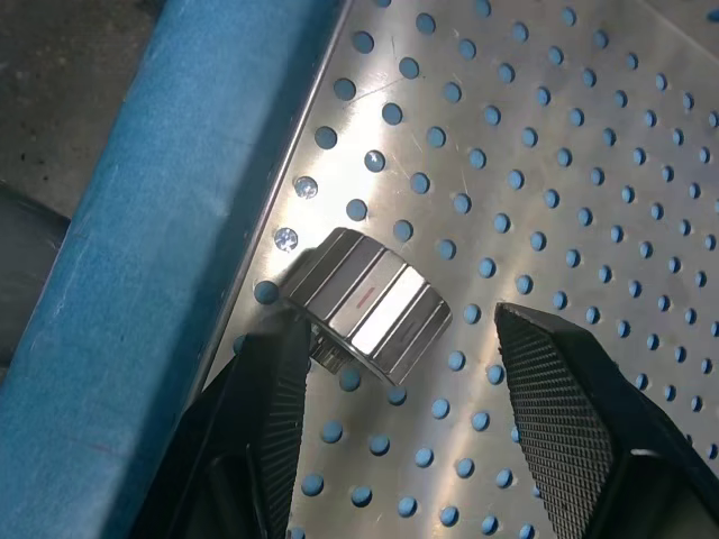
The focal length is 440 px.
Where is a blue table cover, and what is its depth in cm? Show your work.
Location: (146, 225)
Opposite edges: (70, 227), (226, 293)
Apparent span = sqrt((226 - 70)^2 + (293 - 227)^2) = 169 px
Actual span ≈ 4.1 cm
Depth = focal length * actual span / apparent span = 440 * 4.1 / 169 = 10.7 cm
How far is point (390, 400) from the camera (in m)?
0.141
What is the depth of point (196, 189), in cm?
11.6
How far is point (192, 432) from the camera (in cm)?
6.6
